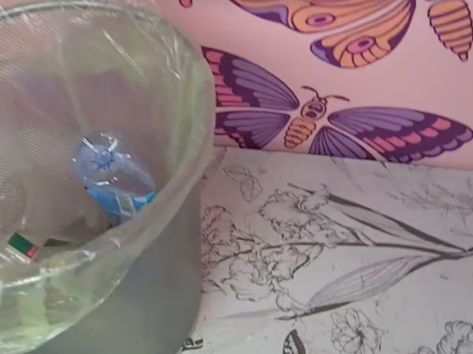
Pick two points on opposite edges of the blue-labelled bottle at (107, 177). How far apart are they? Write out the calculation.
Actual span: about 5.3 cm
Opposite edges: (89, 193), (133, 157)
Span in pixels = sqrt((133 - 89)^2 + (193 - 157)^2) = 57 px
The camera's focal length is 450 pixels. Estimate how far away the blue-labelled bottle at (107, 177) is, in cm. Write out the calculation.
Depth = focal length * actual span / span in pixels = 450 * 5.3 / 57 = 41.8 cm
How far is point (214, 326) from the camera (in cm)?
51.5
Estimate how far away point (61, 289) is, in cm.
25.1
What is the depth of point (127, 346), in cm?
39.4
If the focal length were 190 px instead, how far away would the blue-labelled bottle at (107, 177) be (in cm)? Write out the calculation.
Depth = focal length * actual span / span in pixels = 190 * 5.3 / 57 = 17.7 cm
